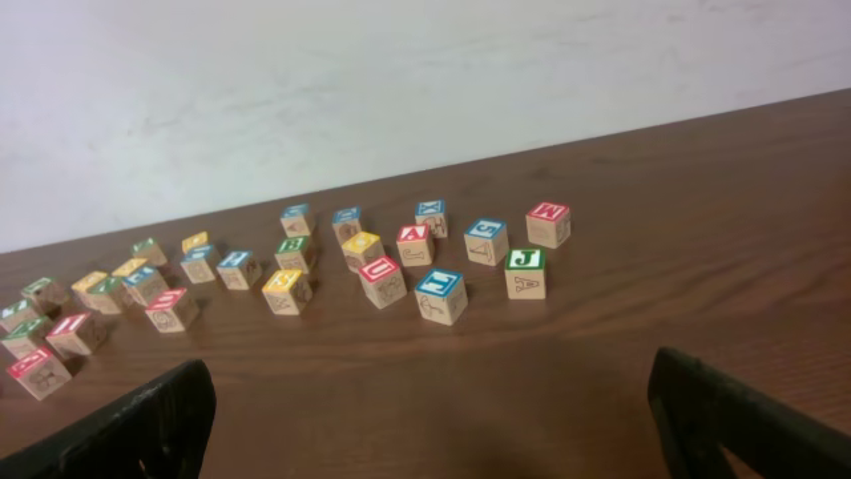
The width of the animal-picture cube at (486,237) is 38 mm.
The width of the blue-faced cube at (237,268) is 40 mm.
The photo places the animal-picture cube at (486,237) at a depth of 389 mm.
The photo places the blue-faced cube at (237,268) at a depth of 442 mm.
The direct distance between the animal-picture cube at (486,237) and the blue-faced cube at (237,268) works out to 255 mm.
